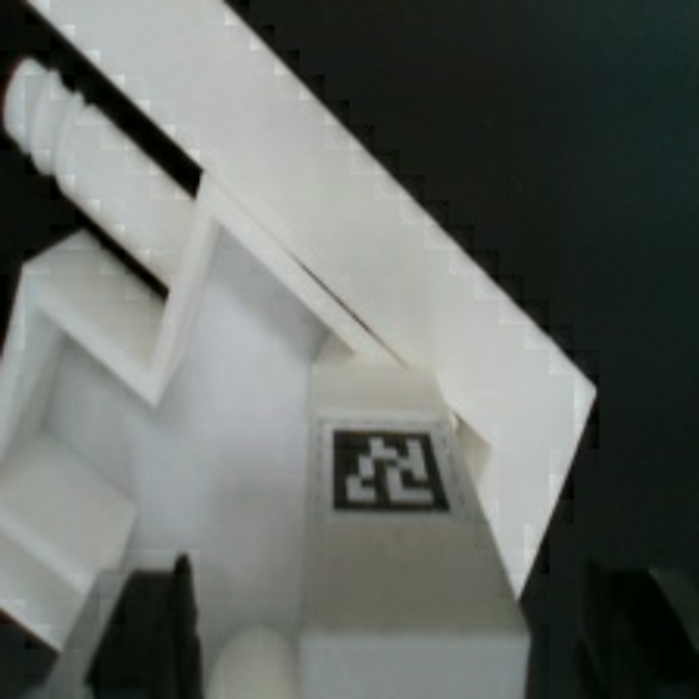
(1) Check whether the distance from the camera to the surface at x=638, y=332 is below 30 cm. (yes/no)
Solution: Yes
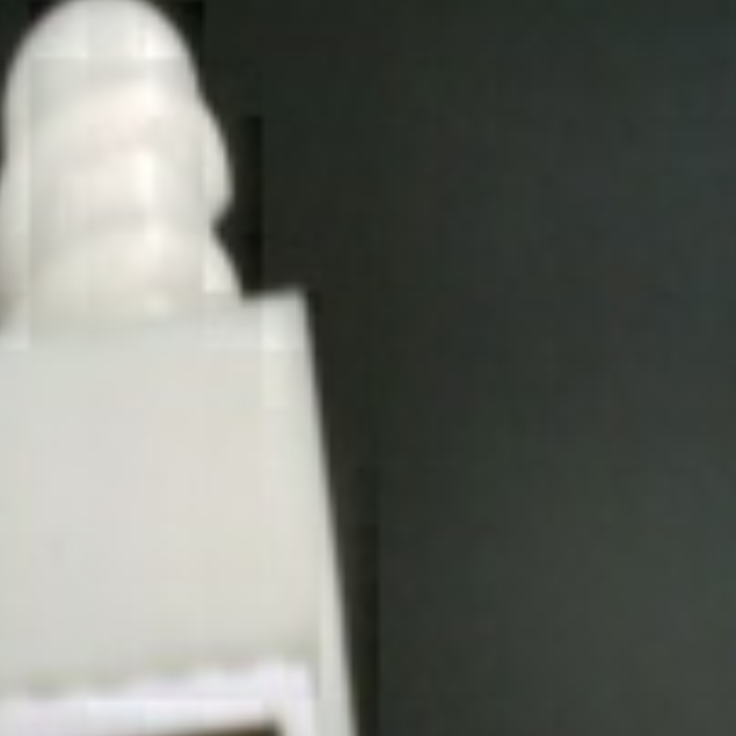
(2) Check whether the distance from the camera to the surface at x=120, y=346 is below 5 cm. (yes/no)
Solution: No
